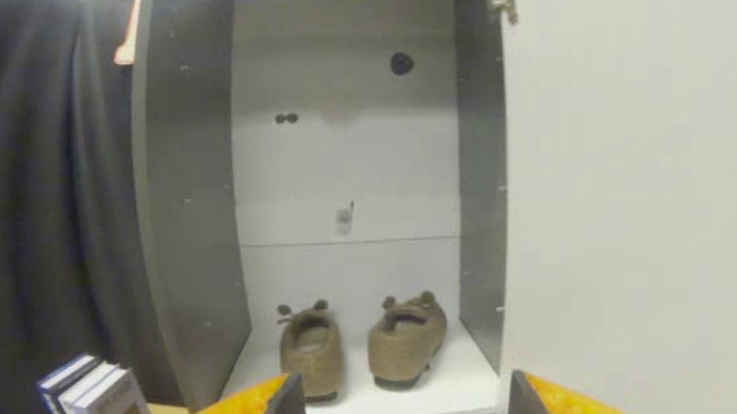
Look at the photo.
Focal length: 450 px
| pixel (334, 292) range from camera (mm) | 693 |
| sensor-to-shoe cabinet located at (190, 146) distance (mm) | 474 |
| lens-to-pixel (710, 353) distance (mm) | 153 |
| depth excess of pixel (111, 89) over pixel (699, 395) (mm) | 725 |
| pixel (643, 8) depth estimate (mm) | 177 |
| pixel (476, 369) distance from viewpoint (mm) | 521 |
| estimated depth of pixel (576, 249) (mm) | 279 |
